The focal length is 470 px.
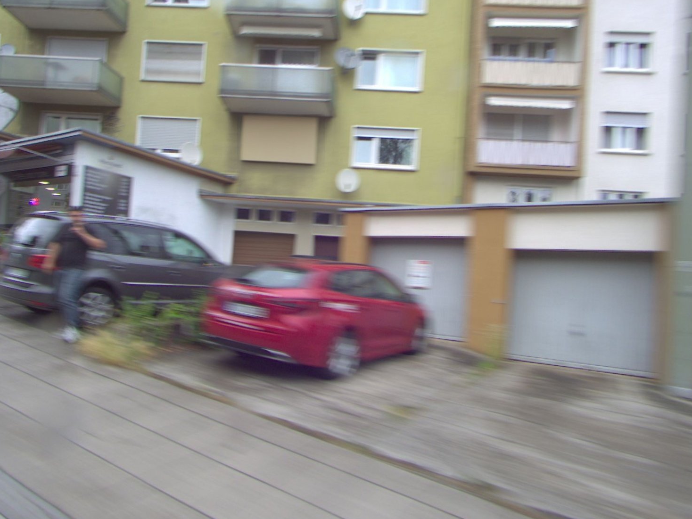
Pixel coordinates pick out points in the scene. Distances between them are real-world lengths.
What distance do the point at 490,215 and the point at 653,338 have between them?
3470 millimetres

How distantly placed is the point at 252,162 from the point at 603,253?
39.7 ft

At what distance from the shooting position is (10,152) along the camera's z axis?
12.0m

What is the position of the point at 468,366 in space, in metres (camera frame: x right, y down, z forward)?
(1.92, 1.61, 7.29)

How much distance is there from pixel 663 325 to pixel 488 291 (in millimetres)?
2877

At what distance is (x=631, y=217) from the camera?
831cm

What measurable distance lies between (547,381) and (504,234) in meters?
3.09

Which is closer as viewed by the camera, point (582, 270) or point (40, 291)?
point (40, 291)

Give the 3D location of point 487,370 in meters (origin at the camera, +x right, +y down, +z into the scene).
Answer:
(2.24, 1.70, 7.41)

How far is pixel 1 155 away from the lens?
1226 cm

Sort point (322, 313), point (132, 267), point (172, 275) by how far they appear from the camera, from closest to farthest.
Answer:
point (322, 313) < point (132, 267) < point (172, 275)

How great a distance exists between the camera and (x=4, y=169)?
14730 millimetres

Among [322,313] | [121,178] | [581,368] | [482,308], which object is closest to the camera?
[322,313]

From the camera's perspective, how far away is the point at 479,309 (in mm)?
9316

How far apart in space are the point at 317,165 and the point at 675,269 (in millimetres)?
11942

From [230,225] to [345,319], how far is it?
12253mm

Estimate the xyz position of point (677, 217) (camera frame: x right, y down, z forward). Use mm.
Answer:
(5091, -622, 7314)

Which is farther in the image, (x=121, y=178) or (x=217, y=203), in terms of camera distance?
(x=217, y=203)

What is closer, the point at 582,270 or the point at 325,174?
the point at 582,270

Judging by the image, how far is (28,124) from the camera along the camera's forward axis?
17399 millimetres

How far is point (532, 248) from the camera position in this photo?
368 inches

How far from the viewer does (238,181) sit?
1701 centimetres

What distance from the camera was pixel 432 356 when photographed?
7.83 metres
